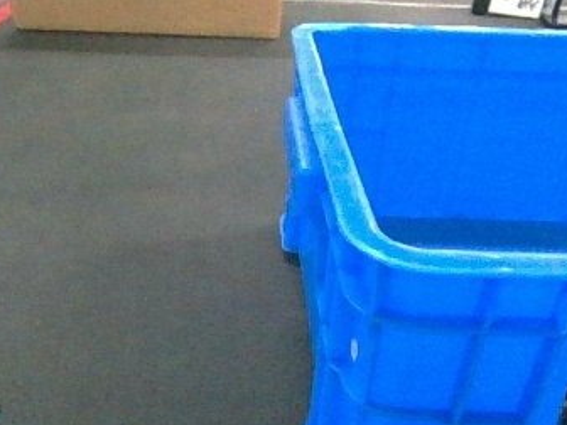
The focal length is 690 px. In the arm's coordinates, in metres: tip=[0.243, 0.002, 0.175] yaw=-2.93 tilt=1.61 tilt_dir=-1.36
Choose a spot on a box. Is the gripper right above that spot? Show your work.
Box: at (505, 344)
Going straight down, the gripper lands: below the image
Offset right in the image: about 0.099 m
Offset up in the image: about 0.129 m
Image right, in the arm's axes = (cos(yaw), sin(yaw)) = (cos(-2.93), sin(-2.93)) = (-0.978, -0.210)
Image up, in the arm's axes = (-sin(yaw), cos(yaw)) = (0.210, -0.978)
Move = offset right * image right + offset up * image up = 0.099 * (-0.978, -0.210) + 0.129 * (0.210, -0.978) = (-0.070, -0.147) m
Target = tip + move = (0.243, 0.002) + (-0.070, -0.147) = (0.173, -0.145) m
Distance to move = sqrt((-0.070)^2 + (-0.147)^2) = 0.163 m
Lined up (within 0.02 m)? 0.163 >= 0.02, so no
